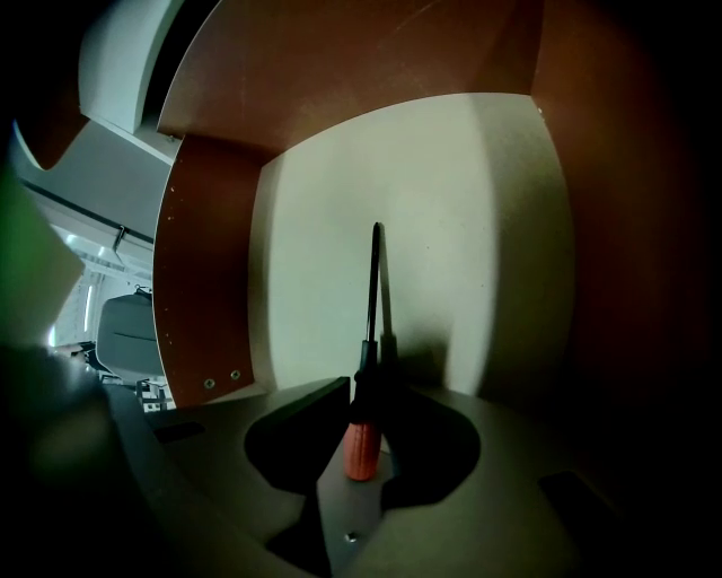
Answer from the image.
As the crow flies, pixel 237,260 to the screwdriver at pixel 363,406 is 187 mm.
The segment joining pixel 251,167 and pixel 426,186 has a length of 200 mm.
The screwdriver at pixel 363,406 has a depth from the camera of 94 mm.
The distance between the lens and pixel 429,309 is 86 mm.
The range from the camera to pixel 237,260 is 160 mm.
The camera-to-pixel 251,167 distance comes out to 150 mm.
